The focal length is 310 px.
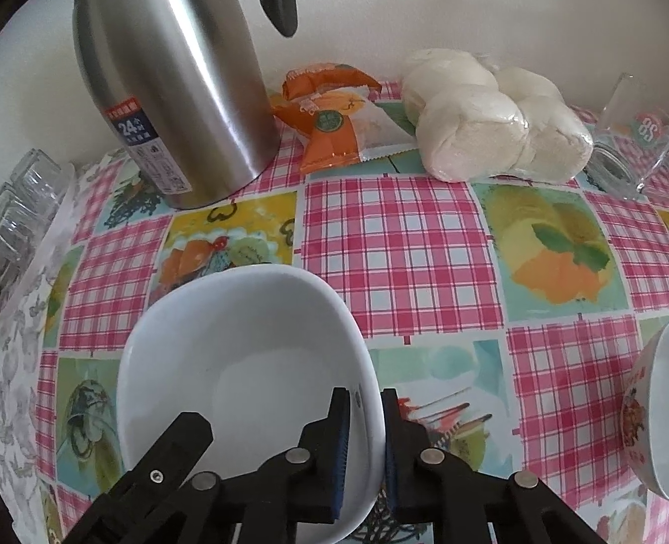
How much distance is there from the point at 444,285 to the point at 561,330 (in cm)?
8.5

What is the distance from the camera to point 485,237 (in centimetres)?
18.9

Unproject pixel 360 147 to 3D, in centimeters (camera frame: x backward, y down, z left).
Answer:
(-21.6, -9.3, -1.8)

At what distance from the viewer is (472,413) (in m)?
0.141

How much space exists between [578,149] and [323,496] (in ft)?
0.862

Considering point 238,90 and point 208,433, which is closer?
point 208,433

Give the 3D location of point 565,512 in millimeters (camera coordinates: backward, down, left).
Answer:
(-39, 54, -54)

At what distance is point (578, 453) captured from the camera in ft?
0.379

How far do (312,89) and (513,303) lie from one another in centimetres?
24.4

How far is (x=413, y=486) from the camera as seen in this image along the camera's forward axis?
0.062 meters

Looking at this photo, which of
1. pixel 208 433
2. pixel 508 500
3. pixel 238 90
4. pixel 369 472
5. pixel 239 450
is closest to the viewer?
pixel 508 500

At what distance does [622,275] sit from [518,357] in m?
0.128

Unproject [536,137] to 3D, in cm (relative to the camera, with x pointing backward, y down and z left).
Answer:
(-16.8, -10.2, -13.9)

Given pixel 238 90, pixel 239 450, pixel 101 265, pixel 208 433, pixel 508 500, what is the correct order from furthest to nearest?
pixel 101 265
pixel 238 90
pixel 239 450
pixel 208 433
pixel 508 500

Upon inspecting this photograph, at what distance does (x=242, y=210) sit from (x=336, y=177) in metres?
0.077

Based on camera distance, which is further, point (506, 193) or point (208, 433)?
point (506, 193)

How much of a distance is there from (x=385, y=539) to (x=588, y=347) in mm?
173

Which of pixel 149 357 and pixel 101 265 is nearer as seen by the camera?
pixel 149 357

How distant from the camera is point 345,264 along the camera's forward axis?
19.3cm

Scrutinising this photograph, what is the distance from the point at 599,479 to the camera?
0.334 ft

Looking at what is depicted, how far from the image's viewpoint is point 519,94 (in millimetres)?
177

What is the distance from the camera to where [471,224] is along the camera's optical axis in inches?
7.67

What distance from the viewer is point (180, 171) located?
20.6 cm
